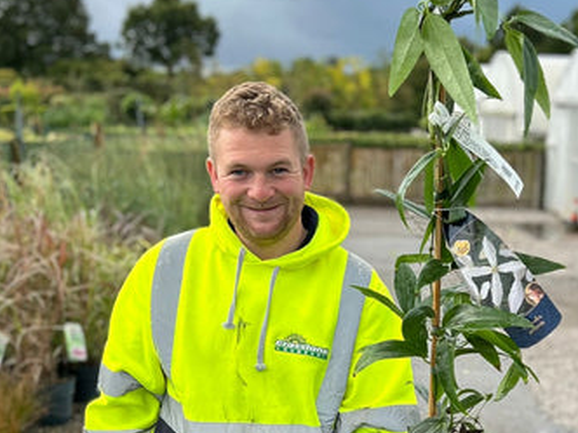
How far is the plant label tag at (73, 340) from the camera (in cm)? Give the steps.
Opposite edges: (71, 321), (78, 363)
Actual span ≈ 23.2 cm
Span in pixels = sqrt((78 - 71)^2 + (363 - 321)^2) = 43 px
Focal length ≈ 920 px
Distance = focal length * actual span / span in pixels = 920 * 23.2 / 43 = 496.4 cm
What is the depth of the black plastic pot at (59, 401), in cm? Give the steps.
Opposite edges: (60, 376), (56, 426)
Actual span ≈ 28.4 cm
Span in pixels = sqrt((60 - 56)^2 + (426 - 376)^2) = 50 px
Distance = focal length * actual span / span in pixels = 920 * 28.4 / 50 = 522.6 cm
